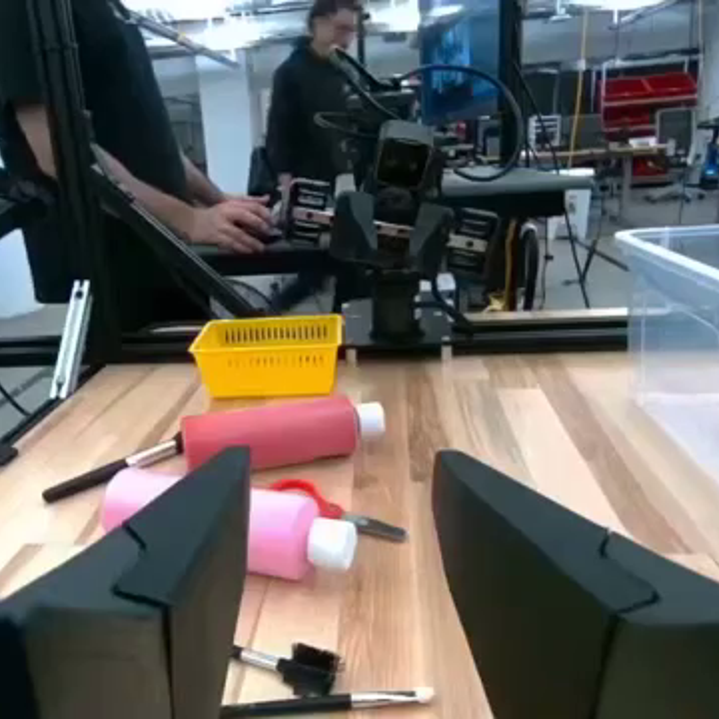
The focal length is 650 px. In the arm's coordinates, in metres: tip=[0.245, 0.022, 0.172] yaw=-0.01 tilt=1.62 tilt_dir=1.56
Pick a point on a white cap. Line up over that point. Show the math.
White cap: pixel (332, 532)
Where the gripper would land: below the picture
Offset right in the picture ≈ 0.006 m
Offset up in the picture ≈ 0.230 m
Picture right, in the arm's axes = (cos(yaw), sin(yaw)) = (cos(-0.01), sin(-0.01)) = (1.000, -0.010)
Picture up, in the arm's axes = (-sin(yaw), cos(yaw)) = (0.010, 1.000)
Move = offset right * picture right + offset up * picture up = 0.006 * (1.000, -0.010) + 0.230 * (0.010, 1.000) = (0.008, 0.230) m
New position = tip + move = (0.245, 0.022) + (0.008, 0.230) = (0.253, 0.252) m
Length of the move = sqrt(0.008^2 + 0.230^2) = 0.230 m
Already lined up (within 0.02 m)? 0.230 >= 0.02, so no
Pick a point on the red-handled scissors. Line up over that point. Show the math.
Red-handled scissors: pixel (386, 532)
Where the gripper would land: below the picture
Offset right in the picture ≈ 0.042 m
Offset up in the picture ≈ 0.271 m
Picture right, in the arm's axes = (cos(yaw), sin(yaw)) = (cos(-0.01), sin(-0.01)) = (1.000, -0.010)
Picture up, in the arm's axes = (-sin(yaw), cos(yaw)) = (0.010, 1.000)
Move = offset right * picture right + offset up * picture up = 0.042 * (1.000, -0.010) + 0.271 * (0.010, 1.000) = (0.045, 0.271) m
New position = tip + move = (0.245, 0.022) + (0.045, 0.271) = (0.290, 0.293) m
Length of the move = sqrt(0.045^2 + 0.271^2) = 0.275 m
Already lined up (within 0.02 m)? 0.275 >= 0.02, so no
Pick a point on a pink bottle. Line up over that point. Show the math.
Pink bottle: pixel (292, 432)
Where the gripper would land: below the picture
Offset right in the picture ≈ -0.017 m
Offset up in the picture ≈ 0.366 m
Picture right, in the arm's axes = (cos(yaw), sin(yaw)) = (cos(-0.01), sin(-0.01)) = (1.000, -0.010)
Picture up, in the arm's axes = (-sin(yaw), cos(yaw)) = (0.010, 1.000)
Move = offset right * picture right + offset up * picture up = -0.017 * (1.000, -0.010) + 0.366 * (0.010, 1.000) = (-0.013, 0.366) m
New position = tip + move = (0.245, 0.022) + (-0.013, 0.366) = (0.232, 0.388) m
Length of the move = sqrt((-0.013)^2 + 0.366^2) = 0.366 m
Already lined up (within 0.02 m)? 0.366 >= 0.02, so no
